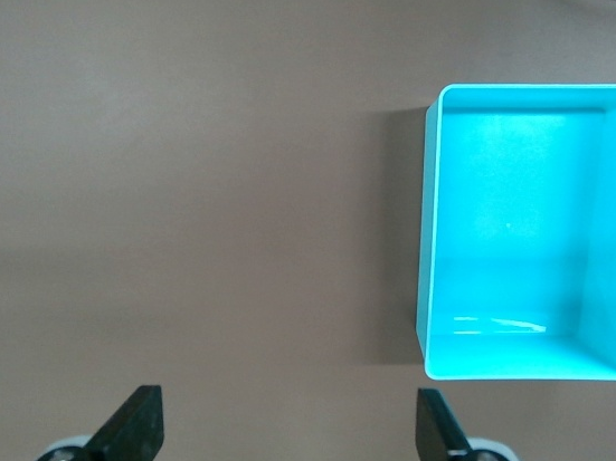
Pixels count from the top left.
The point at (15, 102) — depth? Use a full sentence.
Answer:
The z-distance from the camera to the point at (15, 102) is 55.0 cm.
Am I right that the point at (584, 289) is closer to the camera than the point at (423, 434), or not? Yes or no?
Answer:
no
How much distance separates the camera from the point at (246, 210)? Use a full sentence.
Answer:
Seen from the camera, the point at (246, 210) lies at a depth of 55.9 cm.
Camera distance of the point at (18, 224)? Use a full sentence.
Answer:
The range from the camera to the point at (18, 224) is 57.7 cm.
What distance separates the point at (257, 65) from the camera? Use a full sentence.
Answer:
In camera coordinates, the point at (257, 65) has a depth of 52.9 cm.
More than 100 cm between the camera and the point at (475, 402)? Yes or no?
Answer:
no
Work out how far the point at (15, 102) is from the point at (246, 210). Use a full sentence.
Answer:
In the real scene, the point at (15, 102) and the point at (246, 210) are separated by 31.6 cm, point to point.
